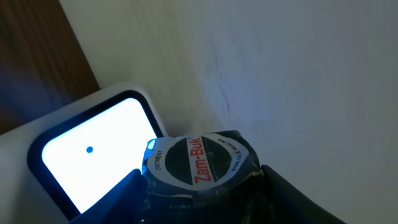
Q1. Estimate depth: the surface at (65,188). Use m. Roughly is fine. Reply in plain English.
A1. The surface at (65,188) has a depth from the camera of 0.12 m.

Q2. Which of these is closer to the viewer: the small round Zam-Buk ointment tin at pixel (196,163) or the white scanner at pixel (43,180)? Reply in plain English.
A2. Between the small round Zam-Buk ointment tin at pixel (196,163) and the white scanner at pixel (43,180), the one more in the foreground is the small round Zam-Buk ointment tin.

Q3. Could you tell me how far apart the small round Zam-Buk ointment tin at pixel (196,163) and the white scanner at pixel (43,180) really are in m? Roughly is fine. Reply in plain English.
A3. Measured in 3D, the distance from the small round Zam-Buk ointment tin at pixel (196,163) to the white scanner at pixel (43,180) is 0.09 m.

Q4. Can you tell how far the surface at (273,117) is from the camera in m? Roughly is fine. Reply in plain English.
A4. The distance from the camera to the surface at (273,117) is 0.18 m.

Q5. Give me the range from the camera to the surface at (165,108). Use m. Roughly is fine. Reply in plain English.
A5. The surface at (165,108) sits 0.21 m from the camera.

